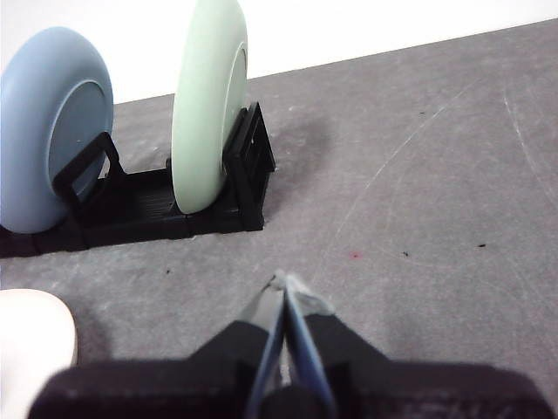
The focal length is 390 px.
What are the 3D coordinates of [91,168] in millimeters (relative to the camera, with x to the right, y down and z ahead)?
(-208, -42, 422)

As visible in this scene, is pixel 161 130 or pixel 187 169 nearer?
pixel 187 169

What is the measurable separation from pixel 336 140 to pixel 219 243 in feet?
0.659

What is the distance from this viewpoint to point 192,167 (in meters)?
0.290

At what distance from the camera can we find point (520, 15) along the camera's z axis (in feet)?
2.183

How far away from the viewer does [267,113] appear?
58.7 centimetres

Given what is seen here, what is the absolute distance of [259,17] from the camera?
70.0cm

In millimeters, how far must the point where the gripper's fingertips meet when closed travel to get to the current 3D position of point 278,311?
30

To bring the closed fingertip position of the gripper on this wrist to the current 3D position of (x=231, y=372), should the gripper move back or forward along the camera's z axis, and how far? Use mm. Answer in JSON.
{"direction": "back", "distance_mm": 78}

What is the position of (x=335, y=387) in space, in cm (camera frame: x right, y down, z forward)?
(0.8, 3.0, 6.7)

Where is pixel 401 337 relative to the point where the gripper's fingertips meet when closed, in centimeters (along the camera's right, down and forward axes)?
(7.0, 5.2, 10.5)

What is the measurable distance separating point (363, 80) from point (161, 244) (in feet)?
1.356

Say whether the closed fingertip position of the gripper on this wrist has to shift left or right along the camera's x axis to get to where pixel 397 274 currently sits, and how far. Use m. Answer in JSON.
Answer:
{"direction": "right", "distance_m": 0.079}

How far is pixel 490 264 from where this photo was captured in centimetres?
27.0

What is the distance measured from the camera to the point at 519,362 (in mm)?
212

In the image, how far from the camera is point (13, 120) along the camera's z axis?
0.294 m

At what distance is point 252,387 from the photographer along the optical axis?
0.237 ft

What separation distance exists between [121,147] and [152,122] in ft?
0.289

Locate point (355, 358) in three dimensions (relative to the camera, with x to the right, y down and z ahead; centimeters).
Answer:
(1.4, 3.0, 7.9)

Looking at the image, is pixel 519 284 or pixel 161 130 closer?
pixel 519 284

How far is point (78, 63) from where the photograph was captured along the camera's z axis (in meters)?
0.346

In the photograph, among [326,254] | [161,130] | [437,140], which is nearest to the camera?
[326,254]

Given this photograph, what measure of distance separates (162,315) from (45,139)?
0.573ft

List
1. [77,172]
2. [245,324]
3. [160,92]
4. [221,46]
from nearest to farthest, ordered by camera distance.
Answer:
[245,324] → [221,46] → [77,172] → [160,92]

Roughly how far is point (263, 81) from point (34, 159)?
47.4 centimetres

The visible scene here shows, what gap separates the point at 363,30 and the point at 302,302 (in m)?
0.698

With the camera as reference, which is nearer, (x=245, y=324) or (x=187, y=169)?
(x=245, y=324)
